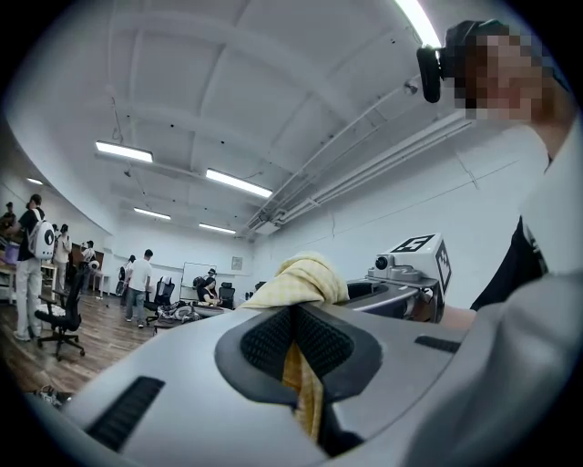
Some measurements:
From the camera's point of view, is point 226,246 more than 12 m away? no
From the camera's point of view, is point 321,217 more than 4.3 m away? no
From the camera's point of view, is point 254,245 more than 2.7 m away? yes
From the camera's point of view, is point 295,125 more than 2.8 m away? no
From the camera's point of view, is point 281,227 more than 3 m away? yes
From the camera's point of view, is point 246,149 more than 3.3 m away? no
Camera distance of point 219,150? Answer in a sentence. The depth is 2.35 m.
